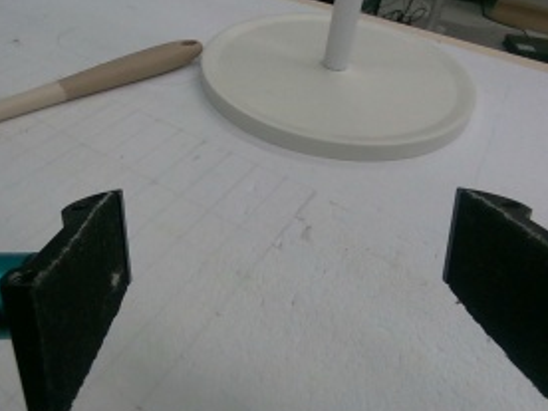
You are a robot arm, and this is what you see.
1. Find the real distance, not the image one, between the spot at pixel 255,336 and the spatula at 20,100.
22.2 centimeters
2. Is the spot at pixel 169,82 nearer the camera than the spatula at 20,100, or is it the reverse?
The spatula at 20,100
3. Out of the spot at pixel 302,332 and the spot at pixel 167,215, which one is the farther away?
The spot at pixel 167,215
